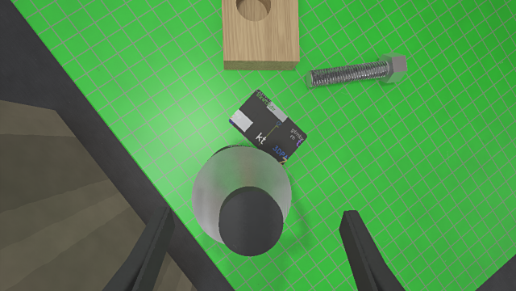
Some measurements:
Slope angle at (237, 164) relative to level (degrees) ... 60
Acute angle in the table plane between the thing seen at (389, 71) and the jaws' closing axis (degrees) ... 10
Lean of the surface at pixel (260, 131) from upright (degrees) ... 90
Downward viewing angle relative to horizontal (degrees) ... 82
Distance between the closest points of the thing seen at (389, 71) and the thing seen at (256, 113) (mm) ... 43
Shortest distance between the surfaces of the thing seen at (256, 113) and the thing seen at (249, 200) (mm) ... 6
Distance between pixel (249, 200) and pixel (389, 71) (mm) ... 270
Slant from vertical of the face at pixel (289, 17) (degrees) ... 90
